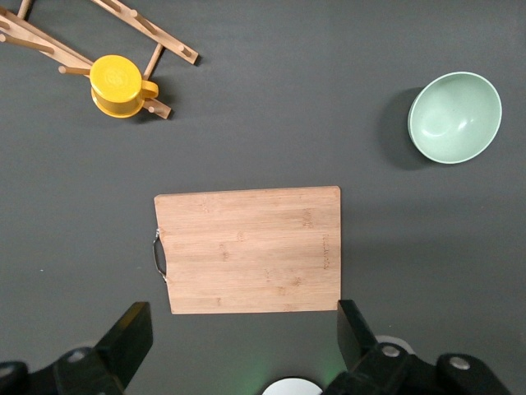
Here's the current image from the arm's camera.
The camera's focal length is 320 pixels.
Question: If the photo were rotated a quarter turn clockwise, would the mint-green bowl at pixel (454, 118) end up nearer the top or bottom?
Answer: bottom

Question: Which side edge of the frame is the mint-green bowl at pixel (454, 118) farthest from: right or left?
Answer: left

